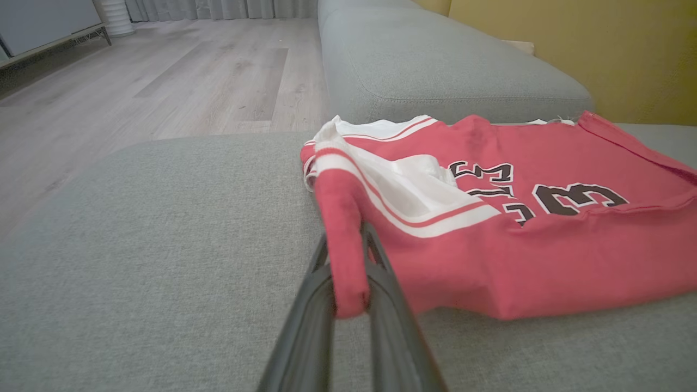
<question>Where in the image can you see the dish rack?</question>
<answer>No dish rack visible.</answer>
<question>Give me the range from the camera to the spot at pixel (130, 121). Give it in centimetres. Number only.</question>
<answer>112.6</answer>
<question>Tell me the distance between the camera and the spot at pixel (395, 288). Give it in centimetres. Number only.</question>
<answer>7.2</answer>
